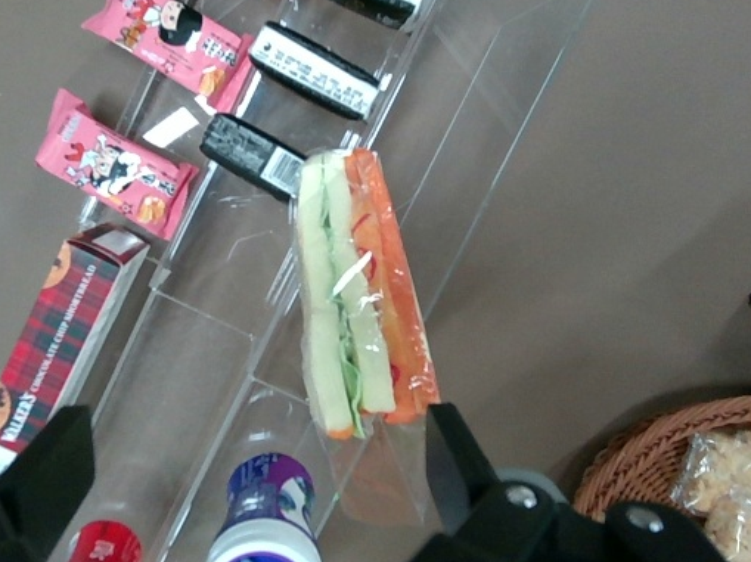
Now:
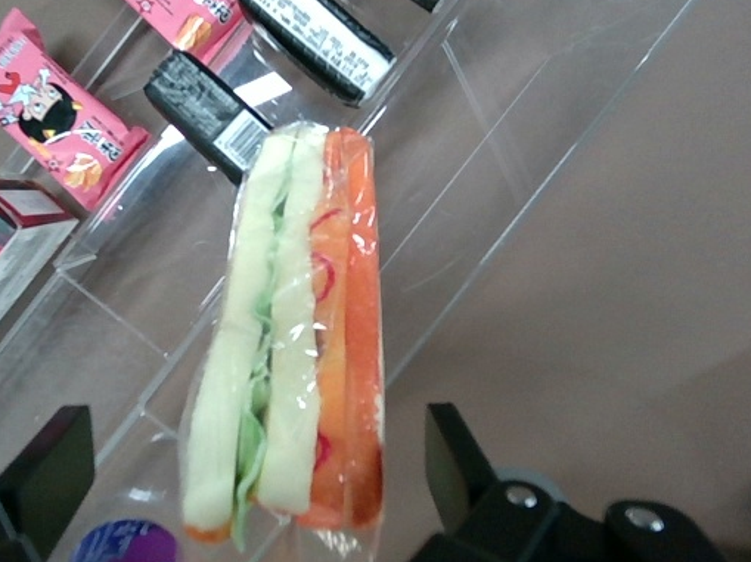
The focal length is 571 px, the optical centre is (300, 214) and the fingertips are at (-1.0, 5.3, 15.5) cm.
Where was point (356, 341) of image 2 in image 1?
[400, 302]
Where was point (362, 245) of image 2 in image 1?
[388, 235]
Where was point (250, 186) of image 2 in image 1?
[301, 210]
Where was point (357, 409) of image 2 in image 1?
[410, 344]
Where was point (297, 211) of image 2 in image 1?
[339, 221]
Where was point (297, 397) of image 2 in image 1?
[372, 345]
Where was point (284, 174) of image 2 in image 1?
[322, 195]
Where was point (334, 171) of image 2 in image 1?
[357, 186]
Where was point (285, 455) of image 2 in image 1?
[374, 380]
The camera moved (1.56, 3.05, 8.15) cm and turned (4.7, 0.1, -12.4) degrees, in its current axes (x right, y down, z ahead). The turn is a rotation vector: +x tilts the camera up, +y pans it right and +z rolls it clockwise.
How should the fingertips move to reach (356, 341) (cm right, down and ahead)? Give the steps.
Match in image 1: (400, 302)
Lens distortion: small
Without the rotation = (400, 302) rotated by (-4.7, -0.1, 12.4) degrees = (374, 370)
Shift in y = 370 - 341 = 29 px
Pixels from centre = 370 - 214 = 156 px
Depth = (focal length × move down - pixels from centre × move ahead) / shift = (571 × 3.05 - 156 × 8.15) / 29 = (1741.55 - 1271.4) / 29 = 470.15 / 29 = 16.2 cm
Right of the camera = (x - centre x) × depth / focal length = (356 - 300) × 16.2 / 571 = 1.6 cm
Down from the camera = (y - centre y) × depth / focal length = (341 - 214) × 16.2 / 571 = 3.6 cm
From the fingertips = (right, down, depth) - fingertips = (1.6, 3.6, 16.2) - (-1.0, 5.3, 15.5) = (2.6, -1.7, 0.7) cm
Between the fingers? maybe
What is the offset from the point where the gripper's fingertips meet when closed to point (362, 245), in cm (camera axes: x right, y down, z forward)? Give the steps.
Match in image 1: (388, 235)
Lens distortion: small
Without the rotation = (388, 235) rotated by (-4.7, -0.1, 12.4) degrees = (376, 300)
Shift in y = 300 - 245 = 55 px
Pixels from centre = 300 - 214 = 86 px
Depth = (focal length × move down - pixels from centre × move ahead) / shift = (571 × 3.05 - 86 × 8.15) / 55 = (1741.55 - 700.9) / 55 = 1040.65 / 55 = 18.9 cm
Right of the camera = (x - centre x) × depth / focal length = (362 - 300) × 18.9 / 571 = 2.1 cm
Down from the camera = (y - centre y) × depth / focal length = (245 - 214) × 18.9 / 571 = 1.0 cm
From the fingertips = (right, down, depth) - fingertips = (2.1, 1.0, 18.9) - (-1.0, 5.3, 15.5) = (3.1, -4.3, 3.4) cm
Between the fingers? no
